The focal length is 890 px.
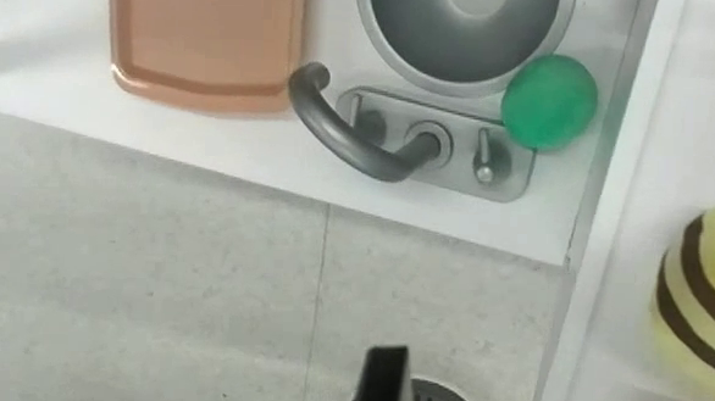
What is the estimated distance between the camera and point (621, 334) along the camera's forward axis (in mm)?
303

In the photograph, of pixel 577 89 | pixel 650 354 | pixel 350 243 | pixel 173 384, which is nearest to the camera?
pixel 650 354

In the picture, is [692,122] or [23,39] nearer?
[692,122]

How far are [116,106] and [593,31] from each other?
0.39m

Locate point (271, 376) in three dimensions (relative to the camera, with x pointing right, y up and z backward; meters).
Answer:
(-0.125, -0.261, -1.338)

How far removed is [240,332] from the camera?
4.386 feet

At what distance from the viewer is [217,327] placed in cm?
134.8

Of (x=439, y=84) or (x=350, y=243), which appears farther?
(x=350, y=243)

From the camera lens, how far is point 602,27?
0.65 meters

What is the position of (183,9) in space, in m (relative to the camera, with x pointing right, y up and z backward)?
(-0.128, 0.143, -0.723)

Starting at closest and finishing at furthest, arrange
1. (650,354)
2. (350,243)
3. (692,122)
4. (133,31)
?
(692,122) < (650,354) < (133,31) < (350,243)

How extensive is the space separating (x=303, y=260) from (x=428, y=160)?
2.149ft

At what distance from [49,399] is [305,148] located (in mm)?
923

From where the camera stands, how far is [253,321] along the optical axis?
1.33m

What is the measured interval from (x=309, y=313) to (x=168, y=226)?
23.5cm

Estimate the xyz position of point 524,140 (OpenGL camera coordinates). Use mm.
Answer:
(120, 43, -642)

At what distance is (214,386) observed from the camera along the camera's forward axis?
137.2 centimetres

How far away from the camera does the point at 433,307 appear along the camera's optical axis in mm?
1238

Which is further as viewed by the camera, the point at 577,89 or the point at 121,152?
the point at 121,152

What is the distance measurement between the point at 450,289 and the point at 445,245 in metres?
0.06

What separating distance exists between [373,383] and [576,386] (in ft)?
0.64

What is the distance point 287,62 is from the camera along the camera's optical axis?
0.71m

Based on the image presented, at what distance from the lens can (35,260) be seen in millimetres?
1416
